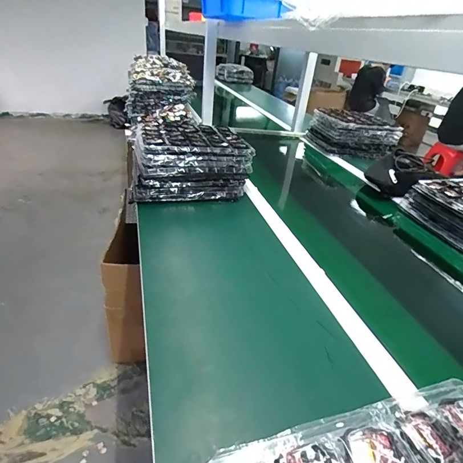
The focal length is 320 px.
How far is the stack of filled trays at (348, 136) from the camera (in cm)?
134.5
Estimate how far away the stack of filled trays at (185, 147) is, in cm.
87.5
